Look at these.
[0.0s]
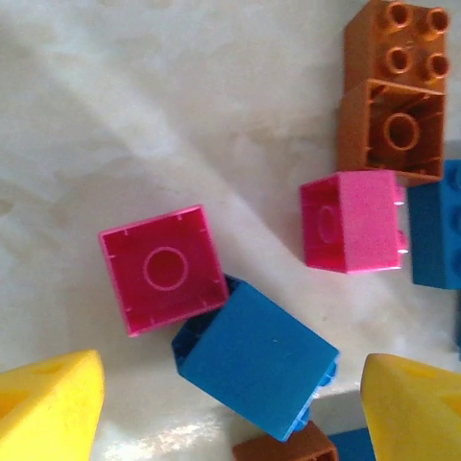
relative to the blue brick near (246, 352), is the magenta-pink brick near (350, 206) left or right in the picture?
right
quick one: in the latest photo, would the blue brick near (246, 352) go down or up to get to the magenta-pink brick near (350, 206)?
up
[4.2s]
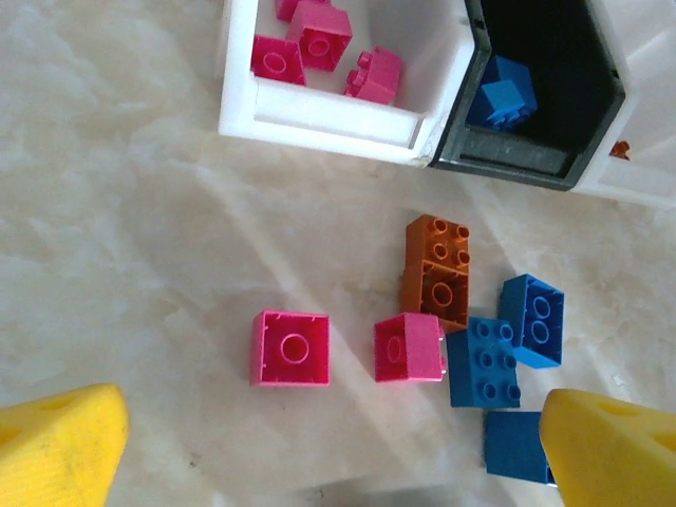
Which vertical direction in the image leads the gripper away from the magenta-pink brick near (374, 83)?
down
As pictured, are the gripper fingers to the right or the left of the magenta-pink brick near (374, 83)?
left
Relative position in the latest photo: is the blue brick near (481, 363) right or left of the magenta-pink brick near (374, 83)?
right
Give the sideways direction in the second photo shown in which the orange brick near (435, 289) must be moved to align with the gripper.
left
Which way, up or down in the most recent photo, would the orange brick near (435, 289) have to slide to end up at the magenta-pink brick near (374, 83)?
up
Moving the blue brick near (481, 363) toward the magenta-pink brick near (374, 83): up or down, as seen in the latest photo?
up
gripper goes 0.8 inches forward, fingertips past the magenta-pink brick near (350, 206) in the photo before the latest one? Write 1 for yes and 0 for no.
0
